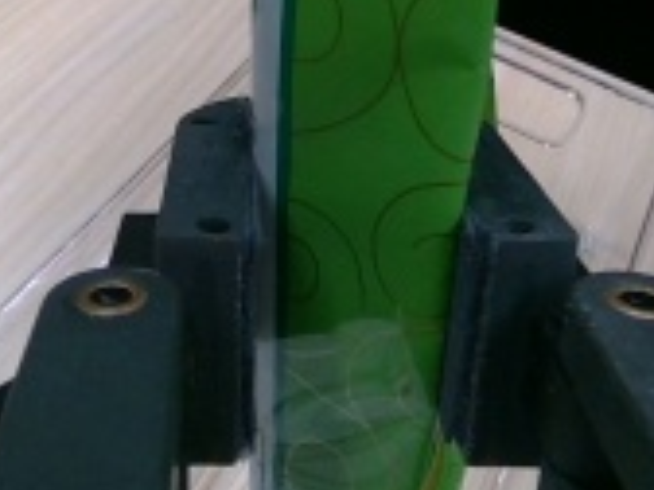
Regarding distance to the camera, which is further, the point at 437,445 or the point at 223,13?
the point at 223,13

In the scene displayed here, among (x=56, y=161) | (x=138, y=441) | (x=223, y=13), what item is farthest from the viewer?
(x=223, y=13)

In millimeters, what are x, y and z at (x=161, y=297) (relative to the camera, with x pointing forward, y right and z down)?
(76, -15, 5)

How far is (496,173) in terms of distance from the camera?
95 mm

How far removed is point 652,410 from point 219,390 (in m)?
0.04

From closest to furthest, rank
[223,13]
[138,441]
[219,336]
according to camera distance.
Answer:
1. [138,441]
2. [219,336]
3. [223,13]

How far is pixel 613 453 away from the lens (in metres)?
0.07

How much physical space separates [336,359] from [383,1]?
3.8cm

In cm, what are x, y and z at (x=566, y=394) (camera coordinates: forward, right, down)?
(8.2, 2.2, 1.4)

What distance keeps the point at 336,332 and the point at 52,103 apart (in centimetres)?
32.9

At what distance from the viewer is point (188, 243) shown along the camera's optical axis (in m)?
0.08

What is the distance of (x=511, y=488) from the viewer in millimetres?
317

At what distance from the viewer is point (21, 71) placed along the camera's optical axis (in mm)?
392

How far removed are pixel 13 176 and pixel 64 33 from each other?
100 mm

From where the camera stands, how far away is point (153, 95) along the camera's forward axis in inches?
15.78

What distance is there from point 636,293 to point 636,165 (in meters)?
0.39

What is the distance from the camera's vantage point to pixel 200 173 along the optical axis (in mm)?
94

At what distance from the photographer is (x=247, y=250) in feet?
0.28

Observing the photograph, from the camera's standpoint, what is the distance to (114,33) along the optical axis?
424 millimetres

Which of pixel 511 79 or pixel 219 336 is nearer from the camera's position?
pixel 219 336

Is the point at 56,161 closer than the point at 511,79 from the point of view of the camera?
Yes

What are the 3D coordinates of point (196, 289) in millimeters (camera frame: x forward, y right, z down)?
(83, -13, 4)
